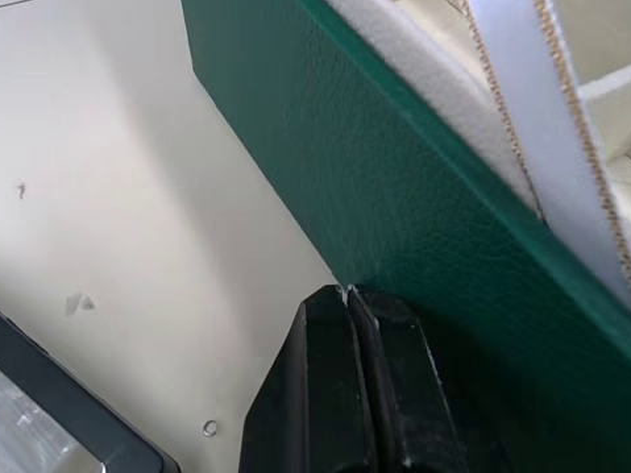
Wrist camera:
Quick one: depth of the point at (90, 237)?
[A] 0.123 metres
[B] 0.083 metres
[A]
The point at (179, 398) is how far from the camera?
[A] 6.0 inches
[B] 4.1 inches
[B]
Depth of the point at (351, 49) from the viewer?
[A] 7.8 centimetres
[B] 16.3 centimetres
[A]
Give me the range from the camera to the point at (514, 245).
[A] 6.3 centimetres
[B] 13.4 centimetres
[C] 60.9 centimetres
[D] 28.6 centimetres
[A]
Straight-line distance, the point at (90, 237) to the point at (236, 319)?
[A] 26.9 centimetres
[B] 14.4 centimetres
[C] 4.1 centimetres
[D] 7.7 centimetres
[C]
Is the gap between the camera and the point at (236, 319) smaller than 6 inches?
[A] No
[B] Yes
[B]
